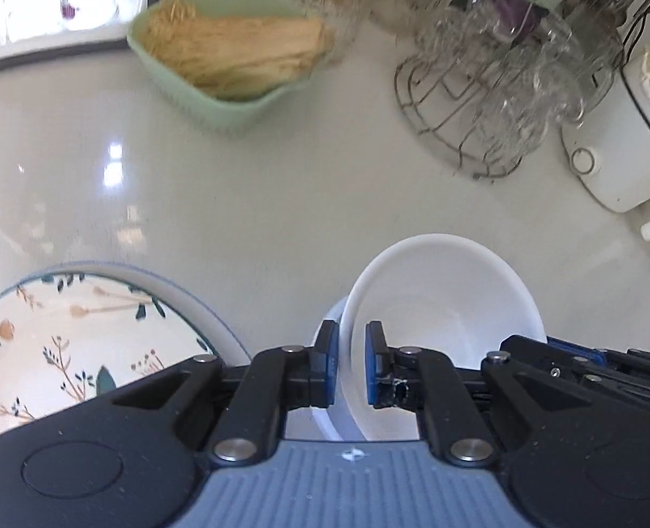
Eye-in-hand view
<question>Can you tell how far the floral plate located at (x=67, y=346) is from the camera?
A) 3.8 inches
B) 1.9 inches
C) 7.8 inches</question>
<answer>C</answer>
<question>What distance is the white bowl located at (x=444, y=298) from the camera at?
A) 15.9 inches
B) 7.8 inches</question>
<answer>B</answer>
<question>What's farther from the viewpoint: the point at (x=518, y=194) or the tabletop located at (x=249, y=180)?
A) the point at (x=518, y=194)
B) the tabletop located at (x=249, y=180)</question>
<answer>A</answer>
